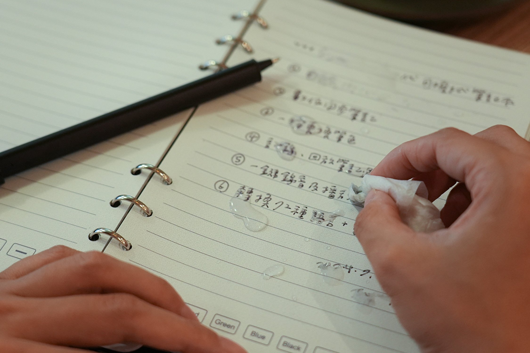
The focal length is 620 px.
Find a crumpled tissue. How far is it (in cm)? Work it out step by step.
Position in the image: (403, 199)
Edges: (352, 183), (442, 222)
Span in pixels = sqrt((442 - 352)^2 + (222 - 183)^2) = 98 px
True span ≈ 3.9 cm
Distance from the camera = focal length * true span / span in pixels = 620 * 3.9 / 98 = 24.7 cm
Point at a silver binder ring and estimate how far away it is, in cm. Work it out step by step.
Position in the image: (132, 201)
Edges: (113, 198), (152, 210)
Span in pixels = sqrt((152 - 113)^2 + (210 - 198)^2) = 41 px
True span ≈ 1.8 cm
Distance from the camera = focal length * true span / span in pixels = 620 * 1.8 / 41 = 27.2 cm
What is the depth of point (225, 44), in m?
0.33
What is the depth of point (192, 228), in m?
0.26
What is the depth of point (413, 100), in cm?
31.3
